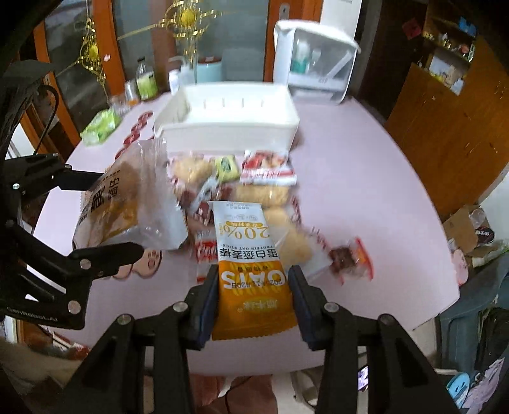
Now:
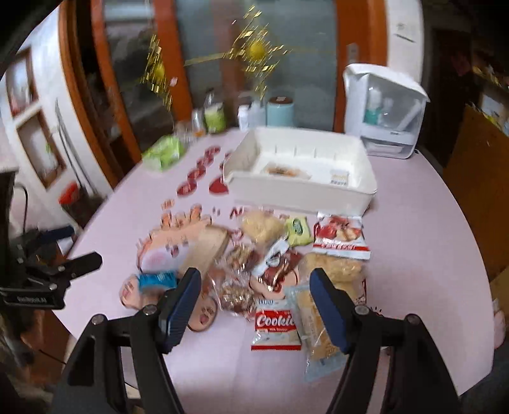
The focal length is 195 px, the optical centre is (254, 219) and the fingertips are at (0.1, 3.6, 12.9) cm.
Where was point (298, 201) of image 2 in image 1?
[225, 143]
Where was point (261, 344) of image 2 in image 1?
[204, 273]
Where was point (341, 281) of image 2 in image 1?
[270, 206]
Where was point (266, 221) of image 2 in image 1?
[196, 164]
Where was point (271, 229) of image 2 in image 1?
[200, 169]
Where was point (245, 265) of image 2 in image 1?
[180, 204]
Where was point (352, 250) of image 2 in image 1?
[277, 178]
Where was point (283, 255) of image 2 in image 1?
[214, 191]
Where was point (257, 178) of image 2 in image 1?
[185, 127]
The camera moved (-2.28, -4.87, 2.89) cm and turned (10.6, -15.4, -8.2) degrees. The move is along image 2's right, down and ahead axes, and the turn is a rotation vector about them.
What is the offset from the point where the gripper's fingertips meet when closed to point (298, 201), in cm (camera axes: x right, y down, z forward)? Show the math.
In image 1: (225, 143)
Lens distortion: too large to triangulate
Depth by eye ≈ 36.8 cm
Right of the camera = (x − centre x) × depth ÷ focal length = (298 − 254) × 36.8 ÷ 195 = 8.3 cm
Down from the camera = (y − centre y) × depth ÷ focal length = (201 − 219) × 36.8 ÷ 195 = -3.4 cm
Offset = (right, down, depth) − fingertips = (8.3, -3.4, 36.8) − (0.1, 3.6, 12.9) = (8.2, -7.0, 23.9) cm
If I closed now, would that point be between the fingertips? no
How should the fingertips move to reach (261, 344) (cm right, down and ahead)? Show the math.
In image 1: (204, 273)
Lens distortion: too large to triangulate
Depth by eye ≈ 22.5 cm
Right of the camera ≈ 0.9 cm
Down from the camera ≈ 17.0 cm
Offset = (right, down, depth) − fingertips = (0.9, 17.0, 22.5) − (0.1, 3.6, 12.9) = (0.8, 13.4, 9.6) cm
If I closed now, would that point be between the fingertips? no
